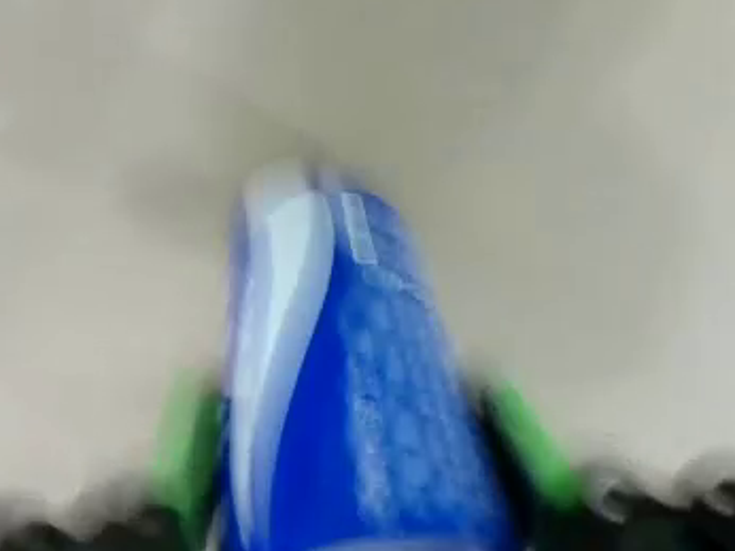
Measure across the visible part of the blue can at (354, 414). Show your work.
True span ≈ 4.2 cm
Edges: (231, 412), (473, 417)
Span in the image = √((473 − 231)² + (417 − 412)²) = 242 px
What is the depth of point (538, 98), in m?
0.23
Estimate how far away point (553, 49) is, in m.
0.22
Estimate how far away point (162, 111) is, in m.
0.22
